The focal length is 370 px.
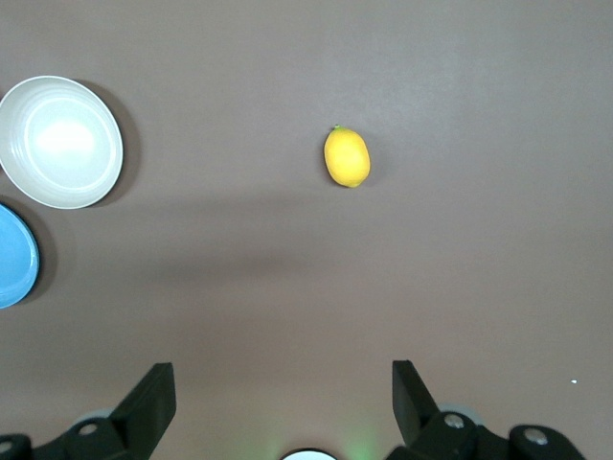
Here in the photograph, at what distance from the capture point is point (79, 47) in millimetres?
548

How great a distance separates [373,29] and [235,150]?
10.49 inches

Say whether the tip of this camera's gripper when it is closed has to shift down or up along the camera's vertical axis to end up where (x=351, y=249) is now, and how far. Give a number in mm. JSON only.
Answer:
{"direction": "up", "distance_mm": 31}

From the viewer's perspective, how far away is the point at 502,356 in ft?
2.044

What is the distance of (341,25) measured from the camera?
1.723ft

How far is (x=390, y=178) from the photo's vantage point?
0.570 metres

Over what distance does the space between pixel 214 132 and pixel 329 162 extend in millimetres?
186

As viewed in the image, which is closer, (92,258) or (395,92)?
(395,92)

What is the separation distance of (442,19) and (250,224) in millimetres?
410

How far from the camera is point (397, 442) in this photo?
2.190ft

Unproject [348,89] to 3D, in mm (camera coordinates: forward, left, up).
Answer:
(545, -58, 209)

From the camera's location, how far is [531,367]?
0.625 meters

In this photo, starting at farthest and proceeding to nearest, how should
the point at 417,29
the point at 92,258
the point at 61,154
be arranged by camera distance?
the point at 92,258 > the point at 61,154 > the point at 417,29

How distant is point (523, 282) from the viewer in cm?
59.3

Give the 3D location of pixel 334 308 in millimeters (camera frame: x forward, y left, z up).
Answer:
(618, -43, -128)

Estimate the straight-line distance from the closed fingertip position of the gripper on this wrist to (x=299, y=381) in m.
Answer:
0.529

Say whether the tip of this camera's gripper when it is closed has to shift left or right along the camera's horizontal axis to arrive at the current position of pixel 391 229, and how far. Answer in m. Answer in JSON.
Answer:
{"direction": "right", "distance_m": 0.141}

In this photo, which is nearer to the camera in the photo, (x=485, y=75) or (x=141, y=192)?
(x=485, y=75)

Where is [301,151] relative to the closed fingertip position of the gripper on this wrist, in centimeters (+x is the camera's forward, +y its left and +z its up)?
(40.4, 0.1, 18.2)

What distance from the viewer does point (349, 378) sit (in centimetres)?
64.5

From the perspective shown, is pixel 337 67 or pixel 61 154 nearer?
pixel 337 67

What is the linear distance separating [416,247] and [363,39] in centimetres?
32.1

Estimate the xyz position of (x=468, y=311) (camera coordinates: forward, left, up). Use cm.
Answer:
(60.9, -26.4, -13.3)

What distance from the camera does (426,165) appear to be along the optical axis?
563 millimetres

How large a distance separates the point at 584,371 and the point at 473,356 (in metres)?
0.189

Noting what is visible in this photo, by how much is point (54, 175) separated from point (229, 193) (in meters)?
0.282

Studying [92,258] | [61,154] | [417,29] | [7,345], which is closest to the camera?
[417,29]
